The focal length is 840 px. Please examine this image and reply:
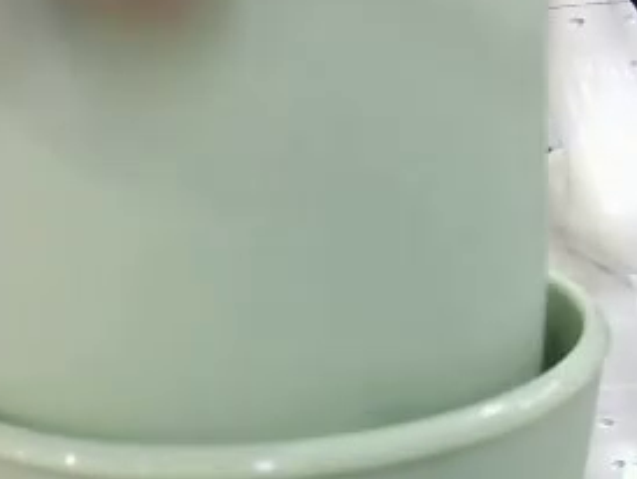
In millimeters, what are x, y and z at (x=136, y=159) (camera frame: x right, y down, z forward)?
(-13, -6, 60)

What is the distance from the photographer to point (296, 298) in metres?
0.064

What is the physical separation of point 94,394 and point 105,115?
2.3 centimetres

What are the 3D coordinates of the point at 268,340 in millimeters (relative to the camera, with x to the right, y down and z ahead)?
(-4, 8, 64)

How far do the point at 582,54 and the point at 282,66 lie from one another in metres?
0.734

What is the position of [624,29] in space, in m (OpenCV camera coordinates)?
(0.283, -0.199, 0.734)

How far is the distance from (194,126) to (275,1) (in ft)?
0.035

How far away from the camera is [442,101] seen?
6.5cm

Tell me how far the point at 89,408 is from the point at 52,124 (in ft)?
0.076

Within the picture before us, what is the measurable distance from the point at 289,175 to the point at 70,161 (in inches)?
0.63

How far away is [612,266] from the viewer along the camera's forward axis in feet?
2.486

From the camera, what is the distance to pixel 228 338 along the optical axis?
0.209 feet

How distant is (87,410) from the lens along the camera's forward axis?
0.216 ft

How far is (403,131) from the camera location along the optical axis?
6.4 cm

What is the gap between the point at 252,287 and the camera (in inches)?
2.49

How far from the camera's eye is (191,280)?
0.062 metres

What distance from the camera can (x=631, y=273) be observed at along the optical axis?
749mm
